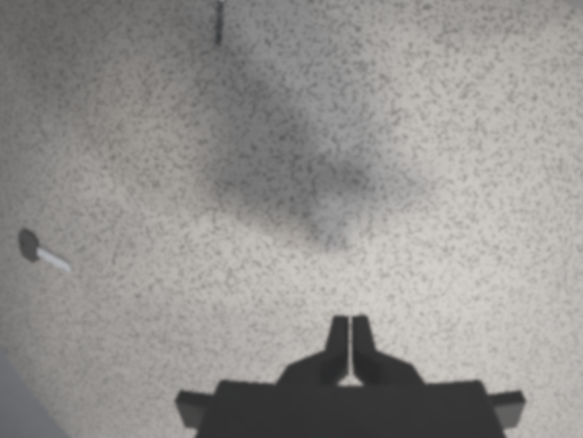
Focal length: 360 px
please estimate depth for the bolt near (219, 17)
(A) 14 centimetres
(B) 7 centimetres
(A) 14 centimetres
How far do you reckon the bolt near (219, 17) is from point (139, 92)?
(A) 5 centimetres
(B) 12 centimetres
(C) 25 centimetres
(A) 5 centimetres
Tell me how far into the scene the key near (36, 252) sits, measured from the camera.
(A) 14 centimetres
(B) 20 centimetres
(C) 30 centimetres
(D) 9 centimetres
(B) 20 centimetres
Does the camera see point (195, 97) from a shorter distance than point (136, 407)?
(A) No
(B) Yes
(B) Yes
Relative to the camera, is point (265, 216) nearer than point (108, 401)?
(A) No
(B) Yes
(B) Yes
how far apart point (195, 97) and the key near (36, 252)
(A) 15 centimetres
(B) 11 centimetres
(A) 15 centimetres
